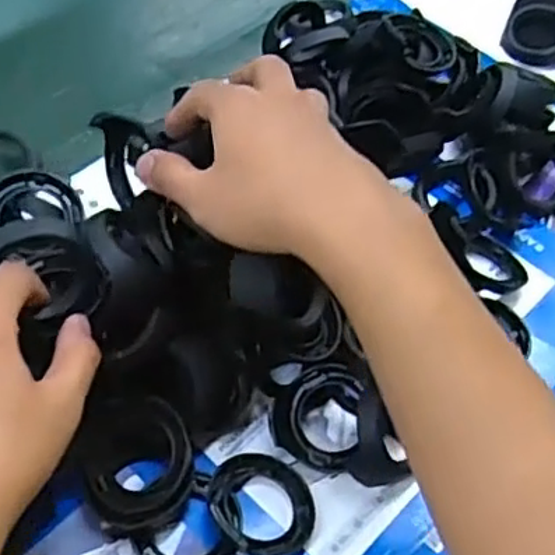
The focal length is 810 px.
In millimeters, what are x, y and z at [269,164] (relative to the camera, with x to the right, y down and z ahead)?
(-4, -53, 382)

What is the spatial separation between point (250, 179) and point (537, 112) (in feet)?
1.199

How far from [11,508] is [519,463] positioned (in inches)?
8.12

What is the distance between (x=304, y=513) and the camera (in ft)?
1.502

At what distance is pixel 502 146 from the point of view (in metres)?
0.617

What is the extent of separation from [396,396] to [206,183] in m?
0.142

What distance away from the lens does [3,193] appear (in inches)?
19.23

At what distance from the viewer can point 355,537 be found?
458mm

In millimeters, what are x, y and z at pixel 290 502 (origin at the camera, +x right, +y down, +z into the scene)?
(7, 130, 461)

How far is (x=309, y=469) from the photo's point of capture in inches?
18.76

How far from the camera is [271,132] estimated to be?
386mm

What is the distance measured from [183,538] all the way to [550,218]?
0.365 meters

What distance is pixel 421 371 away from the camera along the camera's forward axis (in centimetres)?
34.7

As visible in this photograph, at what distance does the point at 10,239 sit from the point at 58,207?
11.7 centimetres

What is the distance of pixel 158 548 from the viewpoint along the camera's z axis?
44.1 centimetres

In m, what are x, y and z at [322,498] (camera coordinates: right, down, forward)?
(0.026, 0.130, 0.470)

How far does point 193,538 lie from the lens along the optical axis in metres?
0.447
